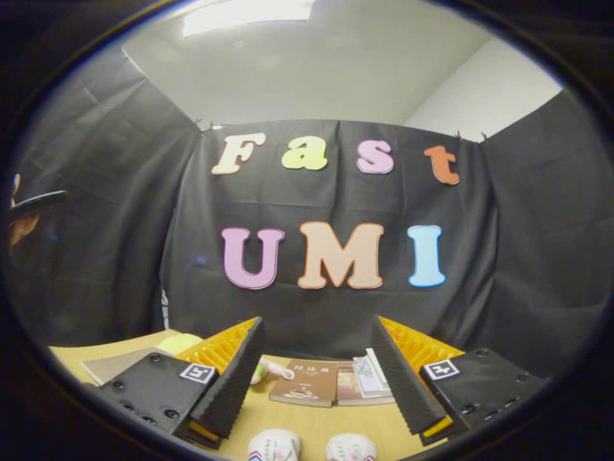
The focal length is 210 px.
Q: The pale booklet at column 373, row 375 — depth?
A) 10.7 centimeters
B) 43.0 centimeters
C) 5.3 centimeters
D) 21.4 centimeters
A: B)
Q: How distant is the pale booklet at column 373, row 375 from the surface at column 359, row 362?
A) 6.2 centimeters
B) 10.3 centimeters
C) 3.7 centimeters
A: B)
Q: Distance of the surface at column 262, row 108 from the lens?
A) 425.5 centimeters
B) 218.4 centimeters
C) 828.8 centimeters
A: B)
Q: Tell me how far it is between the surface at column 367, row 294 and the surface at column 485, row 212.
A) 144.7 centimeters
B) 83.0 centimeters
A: B)
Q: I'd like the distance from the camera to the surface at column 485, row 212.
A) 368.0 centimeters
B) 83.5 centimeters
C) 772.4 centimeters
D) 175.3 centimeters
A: B)
